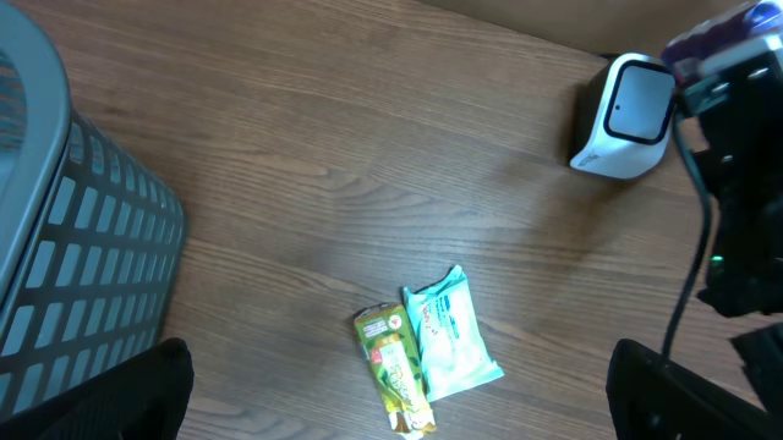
side offset from the jaws to the grey basket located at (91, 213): 19.1cm left
distance from fingertips to the green packet located at (382, 322): 32.8cm
axial distance tip to the grey basket: 15.4cm
